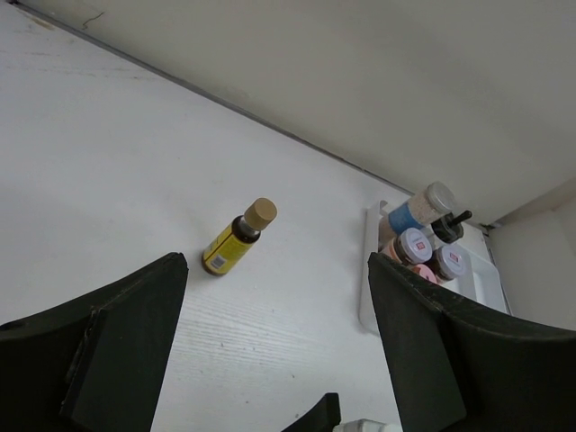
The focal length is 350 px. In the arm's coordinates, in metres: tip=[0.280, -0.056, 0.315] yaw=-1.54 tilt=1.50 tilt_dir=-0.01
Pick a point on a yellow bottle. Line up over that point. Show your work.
Yellow bottle: at (240, 234)
Where the gripper would land: (138, 380)
Gap right in the picture ≈ 0.058 m
Gap up in the picture ≈ 0.142 m
Picture right, in the arm's axes = (cos(yaw), sin(yaw)) = (cos(-1.54), sin(-1.54)) = (0.031, -1.000)
Picture up, in the arm's axes = (-sin(yaw), cos(yaw)) = (1.000, 0.031)
Move = gap right * picture right + gap up * picture up = 0.058 * (0.031, -1.000) + 0.142 * (1.000, 0.031) = (0.144, -0.054) m
Target = tip + move = (0.280, -0.056) + (0.144, -0.054) = (0.424, -0.110) m
Length of the move = sqrt(0.144^2 + (-0.054)^2) = 0.154 m
Lined up before the move (within 0.02 m)? 0.154 >= 0.02, so no
